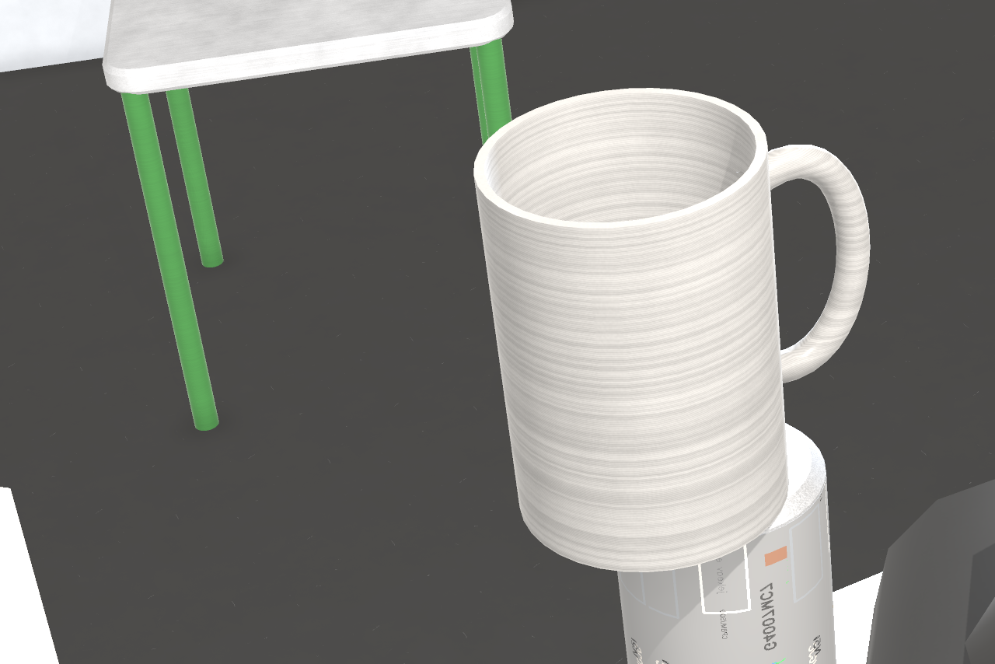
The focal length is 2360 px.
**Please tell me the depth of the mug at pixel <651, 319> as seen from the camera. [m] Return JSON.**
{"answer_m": 0.63}

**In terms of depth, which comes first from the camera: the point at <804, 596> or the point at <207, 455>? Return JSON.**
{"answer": "point at <804, 596>"}

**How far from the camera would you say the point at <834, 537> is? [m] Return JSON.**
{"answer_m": 2.41}

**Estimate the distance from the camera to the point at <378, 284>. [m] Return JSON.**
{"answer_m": 2.95}

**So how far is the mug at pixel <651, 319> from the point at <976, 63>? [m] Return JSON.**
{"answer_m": 2.75}

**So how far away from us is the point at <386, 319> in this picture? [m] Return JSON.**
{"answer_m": 2.88}

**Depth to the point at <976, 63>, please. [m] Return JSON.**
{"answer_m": 3.28}

